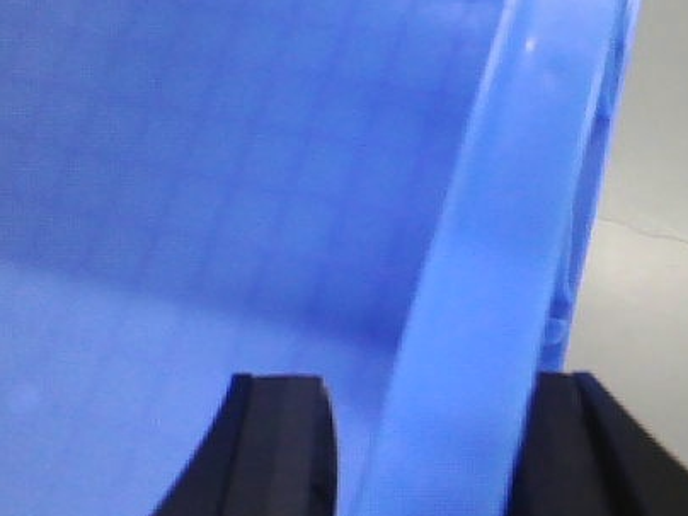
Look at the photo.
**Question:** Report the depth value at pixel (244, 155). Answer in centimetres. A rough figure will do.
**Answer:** 29

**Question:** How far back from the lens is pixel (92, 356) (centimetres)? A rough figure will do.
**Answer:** 28

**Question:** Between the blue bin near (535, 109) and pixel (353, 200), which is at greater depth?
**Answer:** pixel (353, 200)

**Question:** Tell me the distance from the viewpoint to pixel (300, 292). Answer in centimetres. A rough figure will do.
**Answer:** 28

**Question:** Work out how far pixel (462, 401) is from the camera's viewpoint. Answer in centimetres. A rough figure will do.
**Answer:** 10

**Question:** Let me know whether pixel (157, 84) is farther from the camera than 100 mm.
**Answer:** yep

